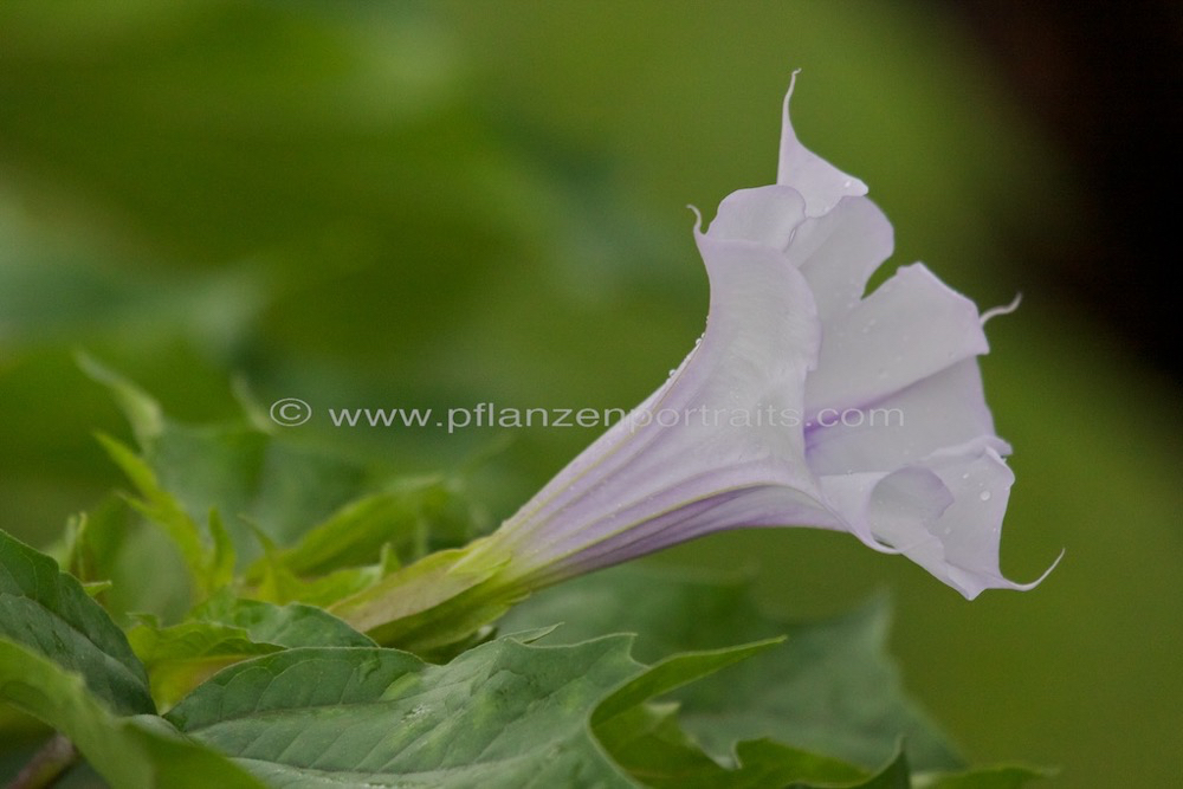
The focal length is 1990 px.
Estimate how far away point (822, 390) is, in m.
0.25
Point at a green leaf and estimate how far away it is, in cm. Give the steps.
Pixel: (768, 686)
Edges: (548, 590), (960, 761)
Size in the image = sqrt((960 - 548)**2 + (761 - 590)**2) = 446 px
Actual size ~ 6.6 cm
Distance = focal length * actual size / size in the image = 1990 * 6.6 / 446 = 29.4 cm
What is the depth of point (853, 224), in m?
0.24
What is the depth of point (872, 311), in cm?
24.9
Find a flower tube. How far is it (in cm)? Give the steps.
Pixel: (769, 421)
Edges: (361, 628), (988, 315)
Size in the image = sqrt((988 - 361)**2 + (628 - 315)**2) = 701 px
Actual size ~ 8.4 cm
Distance = focal length * actual size / size in the image = 1990 * 8.4 / 701 = 23.8 cm
